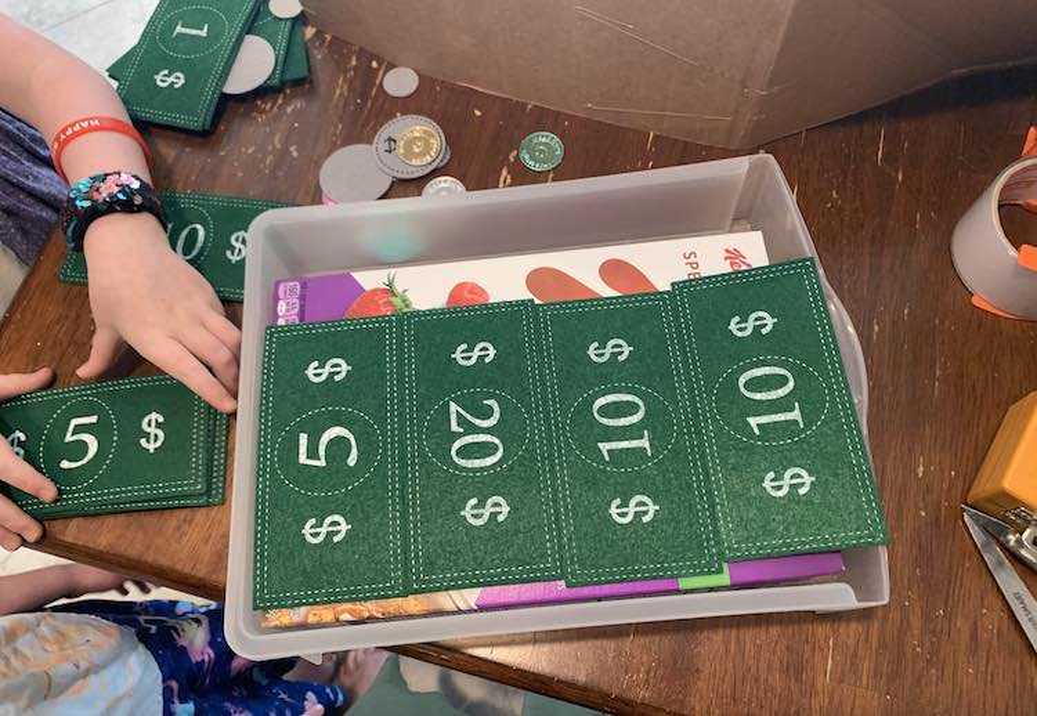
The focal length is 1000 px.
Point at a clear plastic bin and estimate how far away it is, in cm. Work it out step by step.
Location: (498, 237)
Edge pixels: (238, 452), (813, 253)
Span in pixels = √((813 − 238)² + (452 − 253)²) = 608 px
Actual span ≈ 33.0 cm
Distance from the camera = focal length × actual span / span in pixels = 1000 × 33.0 / 608 = 54.3 cm
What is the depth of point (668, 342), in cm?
48.2
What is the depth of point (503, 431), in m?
0.467
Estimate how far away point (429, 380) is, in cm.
48.4
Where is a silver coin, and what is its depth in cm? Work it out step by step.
Location: (390, 147)
Edge pixels: (378, 162), (438, 127)
Span in pixels = √((438 − 378)² + (162 − 127)²) = 69 px
Actual span ≈ 4.1 cm
Distance from the camera = focal length × actual span / span in pixels = 1000 × 4.1 / 69 = 59.4 cm
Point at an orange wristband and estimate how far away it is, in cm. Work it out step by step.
Location: (87, 129)
Edge pixels: (51, 143), (136, 130)
Span in pixels = √((136 − 51)² + (143 − 130)²) = 86 px
Actual span ≈ 4.9 cm
Distance from the camera = focal length × actual span / span in pixels = 1000 × 4.9 / 86 = 57.0 cm
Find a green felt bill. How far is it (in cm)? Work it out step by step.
Location: (776, 413)
Edge pixels: (737, 272), (812, 549)
Span in pixels = √((812 − 737)² + (549 − 272)²) = 287 px
Actual span ≈ 13.2 cm
Distance from the camera = focal length × actual span / span in pixels = 1000 × 13.2 / 287 = 46.0 cm
